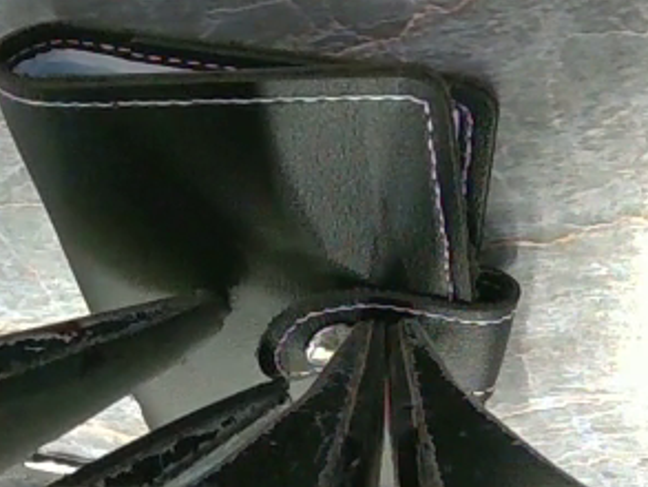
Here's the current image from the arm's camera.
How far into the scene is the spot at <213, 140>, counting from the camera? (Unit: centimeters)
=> 13.2 cm.
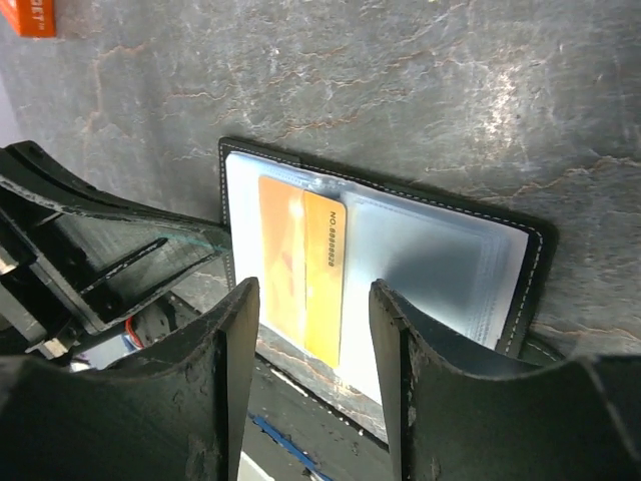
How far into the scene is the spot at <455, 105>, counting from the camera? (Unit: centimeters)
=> 12.3 cm.
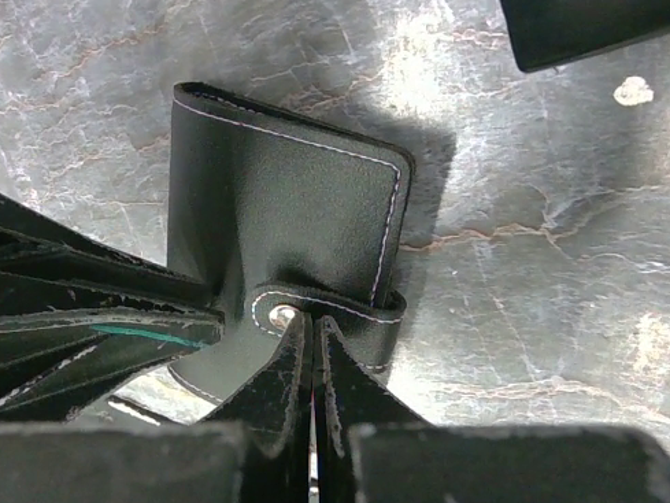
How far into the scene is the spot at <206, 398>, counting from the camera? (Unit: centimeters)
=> 19.5 cm.
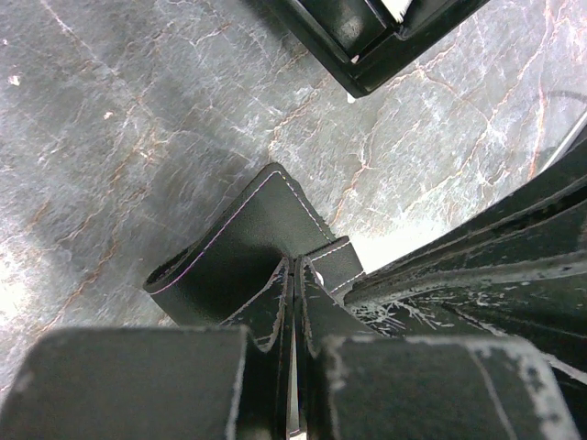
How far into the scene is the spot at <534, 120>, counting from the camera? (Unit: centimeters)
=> 29.2 cm.
